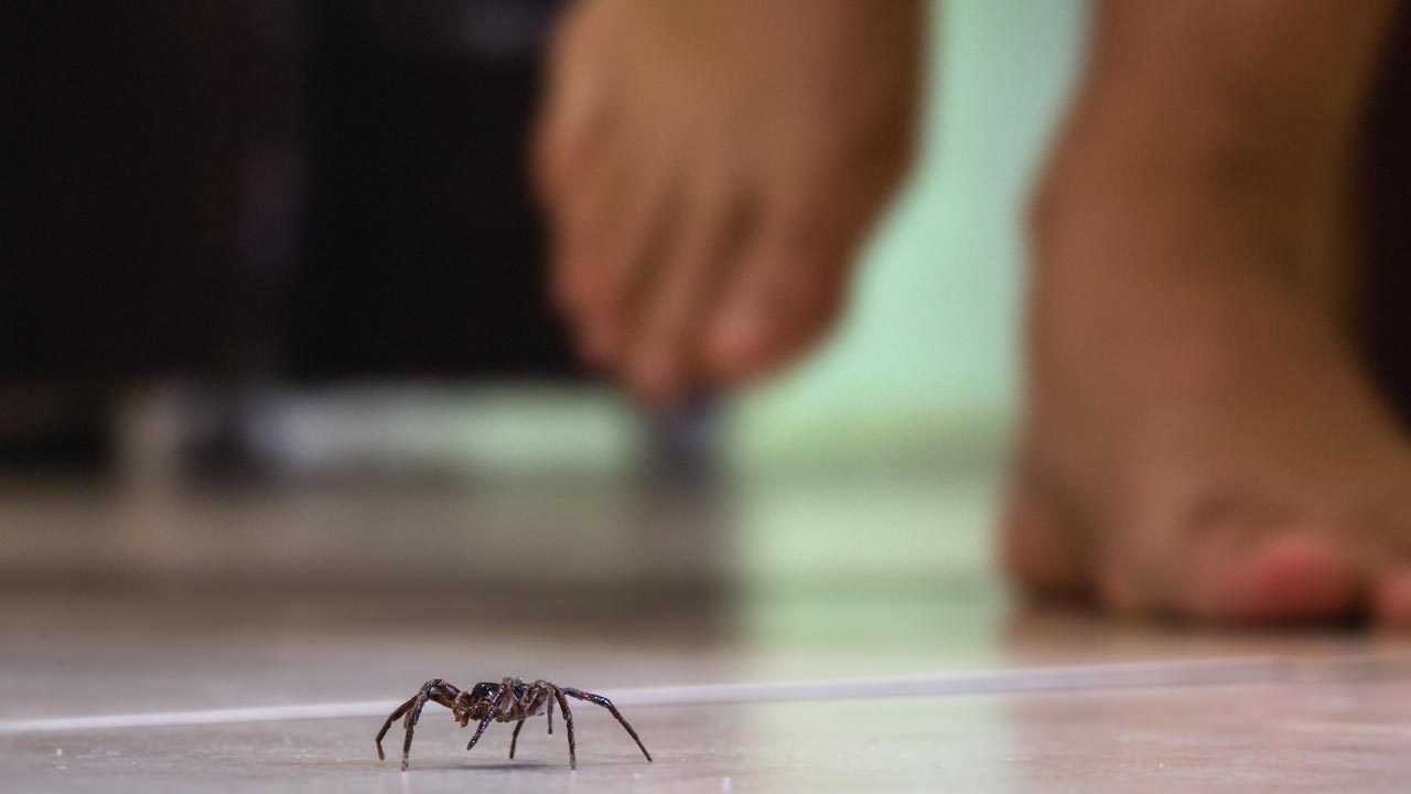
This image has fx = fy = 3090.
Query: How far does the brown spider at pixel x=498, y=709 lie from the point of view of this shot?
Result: 376 mm
